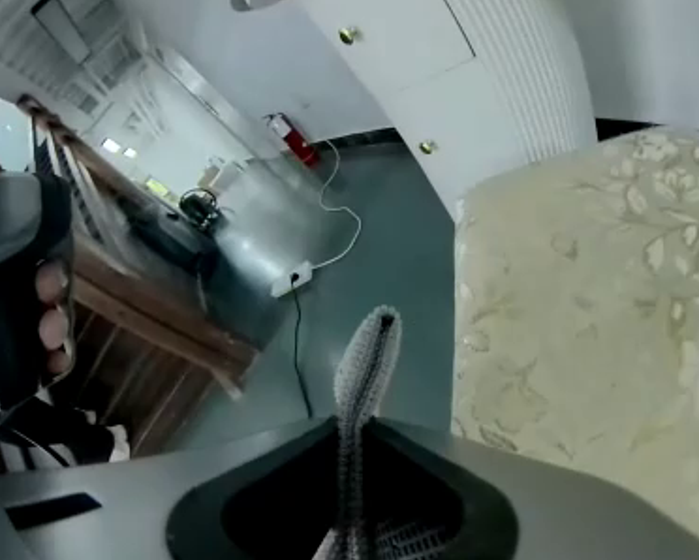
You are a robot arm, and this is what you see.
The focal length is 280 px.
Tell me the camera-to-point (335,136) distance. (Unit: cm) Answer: Approximately 170.2 centimetres.
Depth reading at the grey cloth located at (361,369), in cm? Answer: Approximately 10.3 centimetres.
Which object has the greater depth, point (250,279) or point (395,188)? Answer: Point (250,279).
